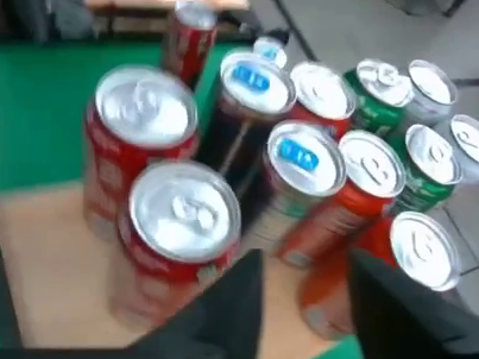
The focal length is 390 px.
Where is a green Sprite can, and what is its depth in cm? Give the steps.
Pixel: (383, 88)
Endpoints: (375, 59), (386, 132)
Apparent size = sqrt((386 - 375)**2 + (132 - 59)**2) = 74 px
True size ~ 6.5 cm
Distance = focal length * true size / apparent size = 390 * 6.5 / 74 = 34.3 cm
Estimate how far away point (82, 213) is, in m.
0.294
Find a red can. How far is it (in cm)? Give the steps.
Pixel: (140, 118)
Endpoints: (86, 152), (195, 152)
Apparent size = 195 - 86 = 109 px
True size ~ 5.9 cm
Distance = focal length * true size / apparent size = 390 * 5.9 / 109 = 21.1 cm
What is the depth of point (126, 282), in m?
0.203
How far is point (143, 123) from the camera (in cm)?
20.8
